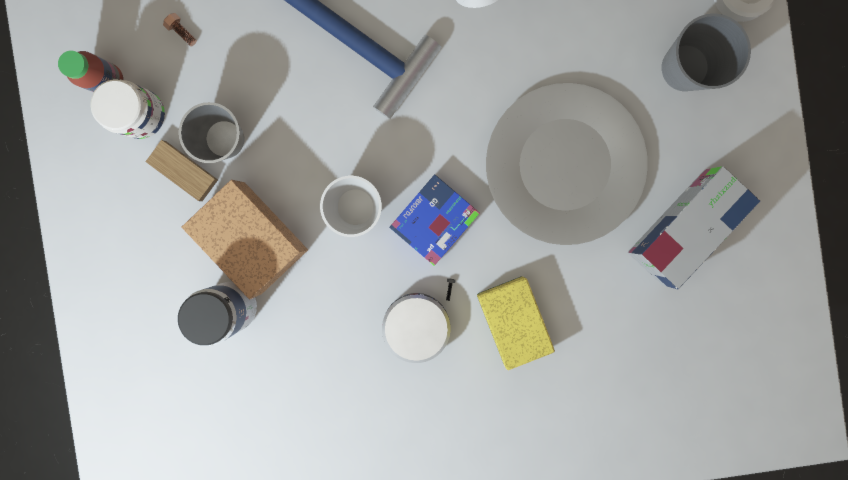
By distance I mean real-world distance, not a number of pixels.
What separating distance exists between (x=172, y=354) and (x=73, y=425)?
15.6cm

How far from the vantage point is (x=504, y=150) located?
3.783 feet

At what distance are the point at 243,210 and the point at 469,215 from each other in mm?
274

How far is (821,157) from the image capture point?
1.840m

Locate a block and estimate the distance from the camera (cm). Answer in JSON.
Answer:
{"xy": [181, 170], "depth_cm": 114.3}

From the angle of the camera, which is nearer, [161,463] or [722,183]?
[722,183]

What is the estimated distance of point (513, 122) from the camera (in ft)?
3.777

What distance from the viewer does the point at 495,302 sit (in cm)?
113.0

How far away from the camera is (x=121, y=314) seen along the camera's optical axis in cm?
116.9

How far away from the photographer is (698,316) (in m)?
1.169

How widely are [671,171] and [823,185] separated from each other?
32.81 inches

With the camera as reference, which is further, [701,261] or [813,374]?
[813,374]

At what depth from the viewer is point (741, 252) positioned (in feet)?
3.829

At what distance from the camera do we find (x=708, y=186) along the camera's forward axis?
109.0cm

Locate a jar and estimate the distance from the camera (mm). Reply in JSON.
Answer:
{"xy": [127, 109], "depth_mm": 1066}

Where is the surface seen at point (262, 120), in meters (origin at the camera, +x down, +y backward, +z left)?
(-0.151, -1.164, 0.204)

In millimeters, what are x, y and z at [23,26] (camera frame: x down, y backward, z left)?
(-269, -1161, 505)

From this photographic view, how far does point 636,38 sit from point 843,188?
35.48 inches
